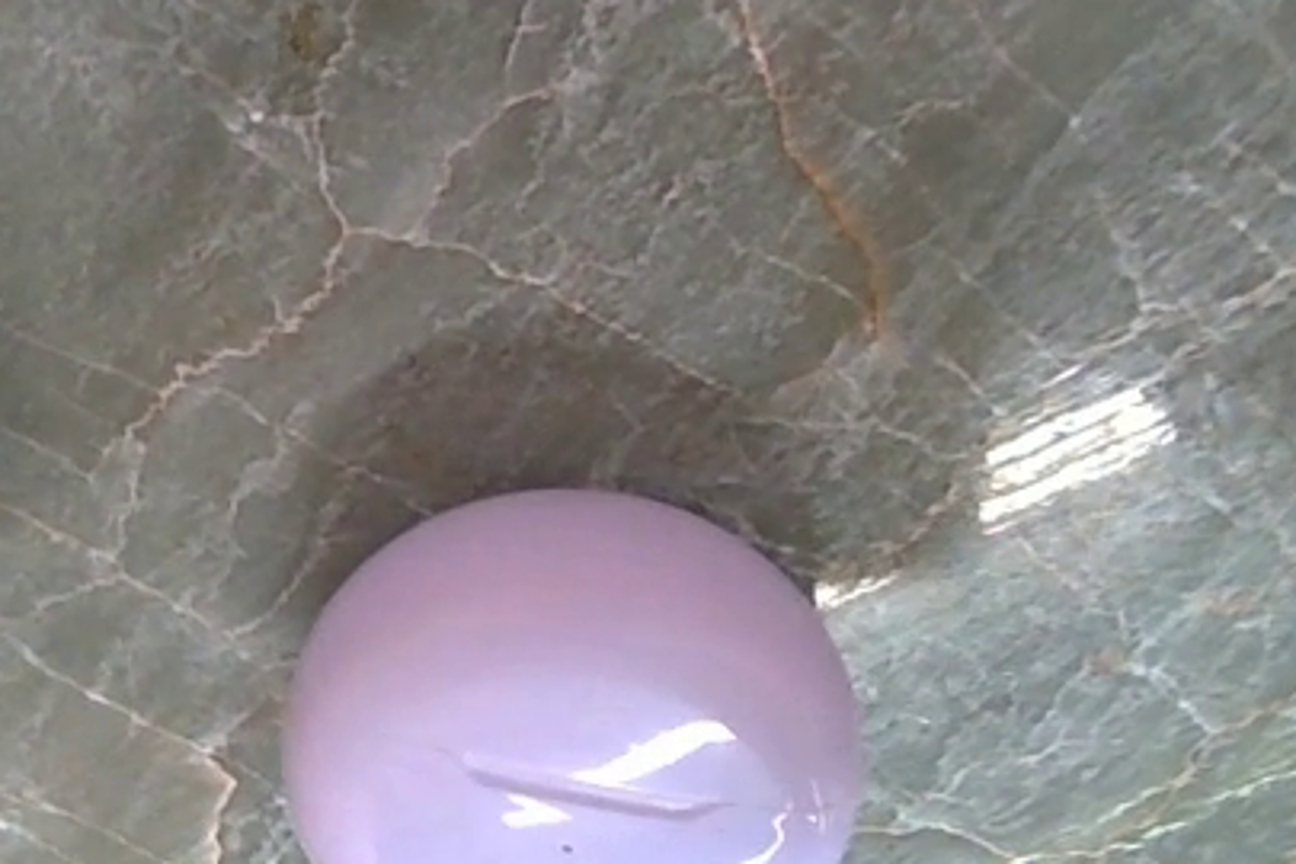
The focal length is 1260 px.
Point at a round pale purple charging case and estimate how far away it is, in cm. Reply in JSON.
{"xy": [574, 734], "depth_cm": 9.5}
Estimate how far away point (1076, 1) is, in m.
0.089
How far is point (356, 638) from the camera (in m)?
0.101
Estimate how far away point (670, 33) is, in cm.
9.1
